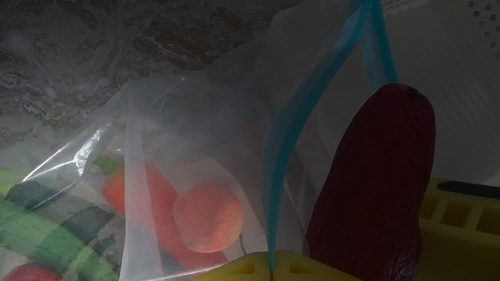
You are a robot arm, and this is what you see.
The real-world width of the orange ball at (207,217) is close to 4.6 cm.
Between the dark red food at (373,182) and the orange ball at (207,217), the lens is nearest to the dark red food.
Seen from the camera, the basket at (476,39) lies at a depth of 46.4 cm.
